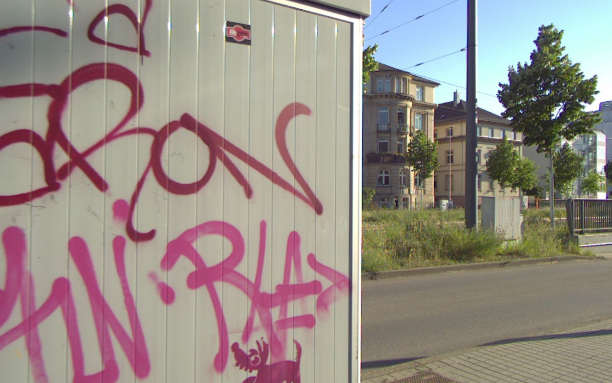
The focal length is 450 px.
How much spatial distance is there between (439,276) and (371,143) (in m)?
48.9

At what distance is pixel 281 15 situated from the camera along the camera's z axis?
1.63 meters

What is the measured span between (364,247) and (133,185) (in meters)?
8.93

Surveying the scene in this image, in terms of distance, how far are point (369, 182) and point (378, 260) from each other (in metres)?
47.6

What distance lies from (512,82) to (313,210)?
1613cm

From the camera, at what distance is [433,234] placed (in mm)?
11166

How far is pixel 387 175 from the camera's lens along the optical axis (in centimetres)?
5603

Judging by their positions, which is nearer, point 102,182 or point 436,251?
point 102,182

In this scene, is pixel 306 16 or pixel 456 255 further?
pixel 456 255

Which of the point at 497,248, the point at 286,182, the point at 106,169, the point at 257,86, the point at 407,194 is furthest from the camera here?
the point at 407,194

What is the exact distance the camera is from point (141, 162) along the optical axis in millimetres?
1281

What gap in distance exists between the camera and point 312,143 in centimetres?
179

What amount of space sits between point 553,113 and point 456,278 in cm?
1021

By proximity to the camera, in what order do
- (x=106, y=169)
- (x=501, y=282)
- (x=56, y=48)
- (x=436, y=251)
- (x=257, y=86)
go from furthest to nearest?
(x=436, y=251) > (x=501, y=282) > (x=257, y=86) > (x=106, y=169) > (x=56, y=48)

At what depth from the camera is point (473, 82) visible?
14.0 m

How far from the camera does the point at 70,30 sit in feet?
4.04

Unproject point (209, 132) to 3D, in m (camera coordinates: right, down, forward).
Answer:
(-0.34, -0.20, 1.55)

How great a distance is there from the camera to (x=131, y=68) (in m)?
1.27

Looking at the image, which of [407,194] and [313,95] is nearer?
[313,95]

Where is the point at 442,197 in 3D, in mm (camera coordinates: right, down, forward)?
(16810, 641, 58159)

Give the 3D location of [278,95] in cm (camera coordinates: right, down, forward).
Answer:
(-10, -34, 165)

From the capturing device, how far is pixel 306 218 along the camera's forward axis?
174 centimetres

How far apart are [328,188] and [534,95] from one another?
651 inches
